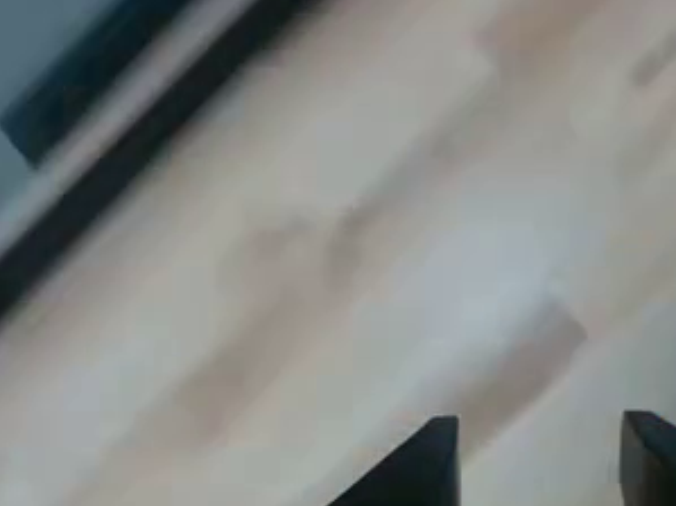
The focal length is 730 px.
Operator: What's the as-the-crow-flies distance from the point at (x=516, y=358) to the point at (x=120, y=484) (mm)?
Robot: 225 millimeters.
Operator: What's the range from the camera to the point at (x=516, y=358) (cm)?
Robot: 34.3 centimeters.
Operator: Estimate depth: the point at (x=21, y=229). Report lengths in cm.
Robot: 43.6 centimeters.
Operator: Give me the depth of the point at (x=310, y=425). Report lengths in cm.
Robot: 37.5 centimeters.
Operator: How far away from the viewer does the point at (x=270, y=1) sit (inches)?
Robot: 15.7 inches.
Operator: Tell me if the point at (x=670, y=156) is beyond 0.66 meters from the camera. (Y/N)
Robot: N.
